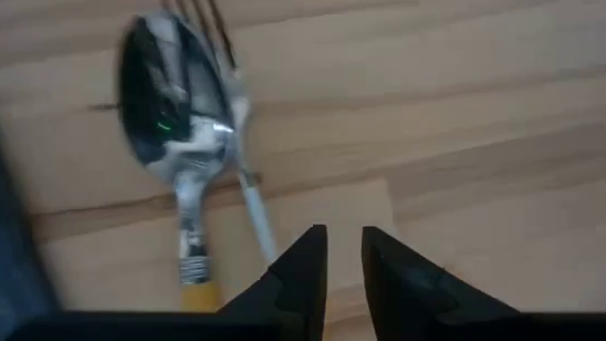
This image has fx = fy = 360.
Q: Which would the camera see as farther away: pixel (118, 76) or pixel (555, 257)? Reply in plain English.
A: Pixel (555, 257) is more distant.
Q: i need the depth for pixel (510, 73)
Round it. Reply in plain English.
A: Its depth is about 15cm.
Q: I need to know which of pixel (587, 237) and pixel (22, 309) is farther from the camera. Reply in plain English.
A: It would be pixel (587, 237).
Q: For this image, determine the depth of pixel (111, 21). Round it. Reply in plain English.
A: About 14cm from the camera.
